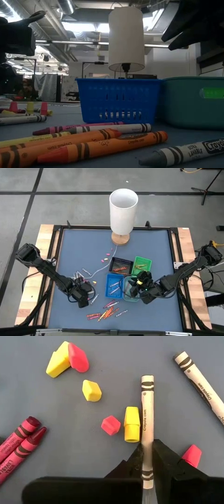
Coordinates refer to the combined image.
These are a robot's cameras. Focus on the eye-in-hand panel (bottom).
Query: What depth does the camera see the spot at (x=30, y=435) at in centimeters?
Result: 10.6
Query: I want to know how far the white crayon at pixel (x=147, y=406) is from the camera. Use centimeters.
Result: 10.0
Query: Out of the spot at (x=33, y=343) and the spot at (x=141, y=458), which one is the farther away?
Result: spot at (x=33, y=343)
Query: Find the distance between the white crayon at pixel (x=147, y=406) and the spot at (x=33, y=343). Use centimeters.
Result: 9.3
Query: distance from camera to the spot at (x=133, y=406) in centimeters?
Result: 10.8
